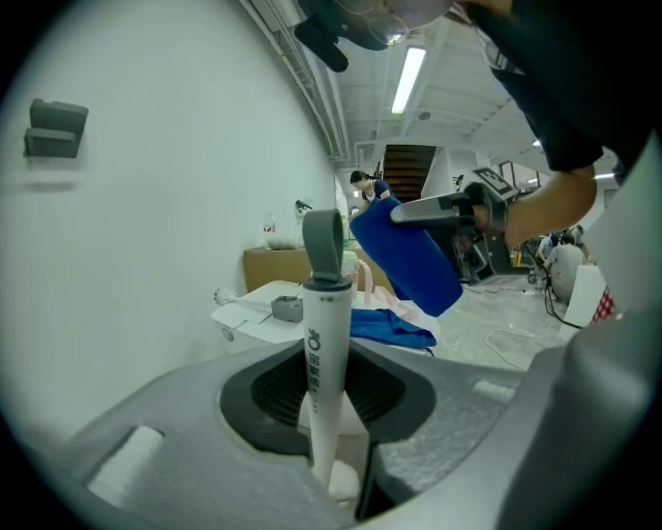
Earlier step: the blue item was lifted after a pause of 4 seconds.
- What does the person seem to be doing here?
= Handling a blue item with a hand-held gripper
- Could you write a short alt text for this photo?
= A fisheye view shows a white cylindrical object with a grey strap upright in front of the camera, with a blue item held up behind it in a bright indoor room.
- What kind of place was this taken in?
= A bright indoor workspace with white walls
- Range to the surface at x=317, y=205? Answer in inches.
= 95.0
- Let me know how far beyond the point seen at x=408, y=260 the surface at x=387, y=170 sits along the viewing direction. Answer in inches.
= 140.9
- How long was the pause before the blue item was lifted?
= The pause lasted 4 seconds.
